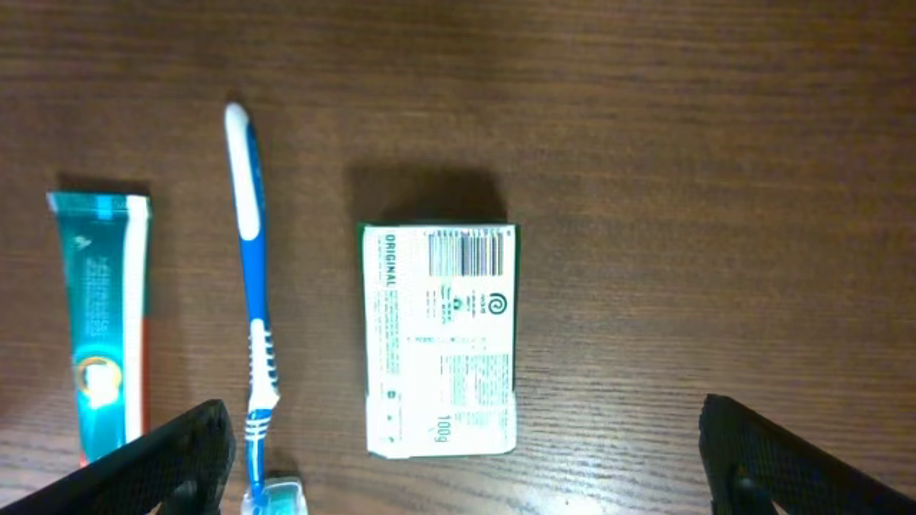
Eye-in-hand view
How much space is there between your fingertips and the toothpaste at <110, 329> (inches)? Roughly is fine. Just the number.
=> 6
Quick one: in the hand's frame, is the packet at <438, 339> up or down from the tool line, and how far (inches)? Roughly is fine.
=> down 1
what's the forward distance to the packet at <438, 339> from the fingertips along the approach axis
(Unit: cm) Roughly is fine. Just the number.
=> 7
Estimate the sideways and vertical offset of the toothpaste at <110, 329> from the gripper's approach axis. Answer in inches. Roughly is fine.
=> left 5 and down 1
